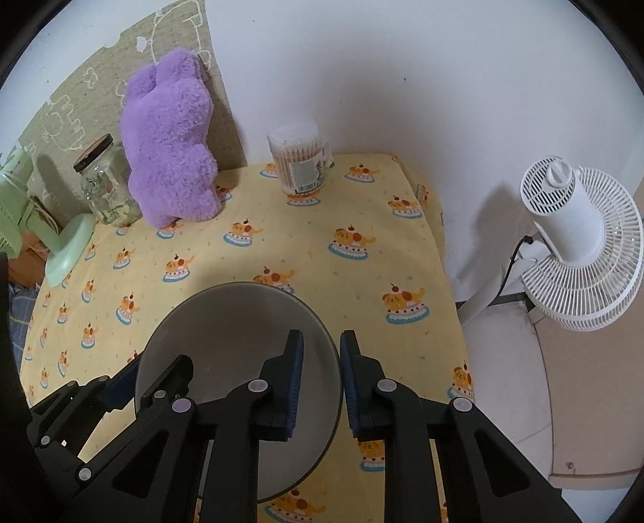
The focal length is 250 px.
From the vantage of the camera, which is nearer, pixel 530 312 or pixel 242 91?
pixel 242 91

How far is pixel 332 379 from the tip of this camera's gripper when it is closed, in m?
0.025

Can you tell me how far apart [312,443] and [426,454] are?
0.068 m

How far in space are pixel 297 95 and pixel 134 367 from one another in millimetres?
326

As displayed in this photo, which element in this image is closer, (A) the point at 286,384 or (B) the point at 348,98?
(A) the point at 286,384

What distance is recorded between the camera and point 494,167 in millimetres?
329

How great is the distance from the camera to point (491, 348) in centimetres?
81.8

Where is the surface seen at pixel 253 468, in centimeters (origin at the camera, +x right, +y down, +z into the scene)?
(-1.8, 5.2, 5.0)

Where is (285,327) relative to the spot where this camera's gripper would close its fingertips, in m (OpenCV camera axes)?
(-0.020, -0.008, 0.005)

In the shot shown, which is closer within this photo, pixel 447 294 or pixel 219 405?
pixel 219 405

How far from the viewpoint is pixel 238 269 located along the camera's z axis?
231 mm

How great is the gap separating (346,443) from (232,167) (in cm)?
37.2

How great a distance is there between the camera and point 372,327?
19.1cm

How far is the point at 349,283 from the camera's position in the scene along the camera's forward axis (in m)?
0.213

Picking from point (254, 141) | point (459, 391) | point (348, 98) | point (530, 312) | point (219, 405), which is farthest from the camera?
point (530, 312)

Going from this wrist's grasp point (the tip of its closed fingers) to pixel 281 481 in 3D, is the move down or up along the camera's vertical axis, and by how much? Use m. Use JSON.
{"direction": "down", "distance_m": 0.061}

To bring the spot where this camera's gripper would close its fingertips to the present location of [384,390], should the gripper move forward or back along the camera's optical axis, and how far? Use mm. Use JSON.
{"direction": "back", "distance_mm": 54}

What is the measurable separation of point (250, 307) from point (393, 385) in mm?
95

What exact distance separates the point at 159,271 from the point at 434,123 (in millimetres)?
409

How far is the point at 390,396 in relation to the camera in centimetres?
7.3

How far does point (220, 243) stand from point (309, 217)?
10.0 centimetres

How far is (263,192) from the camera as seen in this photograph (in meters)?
0.288

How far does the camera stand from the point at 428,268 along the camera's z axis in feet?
0.701

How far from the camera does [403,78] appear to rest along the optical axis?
22.6 cm

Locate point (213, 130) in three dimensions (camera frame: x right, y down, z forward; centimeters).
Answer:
(-14.9, -20.2, 27.8)

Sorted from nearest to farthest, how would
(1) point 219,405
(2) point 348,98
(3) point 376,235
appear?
(1) point 219,405 < (3) point 376,235 < (2) point 348,98

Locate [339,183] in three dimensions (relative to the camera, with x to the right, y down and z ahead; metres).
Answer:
(0.023, -0.112, 0.285)
